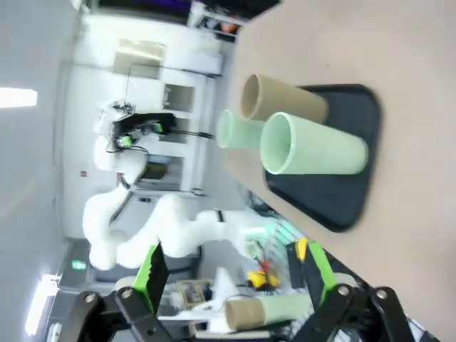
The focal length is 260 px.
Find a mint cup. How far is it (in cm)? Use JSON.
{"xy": [296, 145], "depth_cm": 32.0}
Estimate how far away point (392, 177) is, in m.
0.339
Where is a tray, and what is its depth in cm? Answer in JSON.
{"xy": [331, 199], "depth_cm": 45.9}
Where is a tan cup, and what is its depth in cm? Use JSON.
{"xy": [266, 96], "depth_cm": 41.6}
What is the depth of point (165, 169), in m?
4.222
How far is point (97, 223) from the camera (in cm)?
82.1
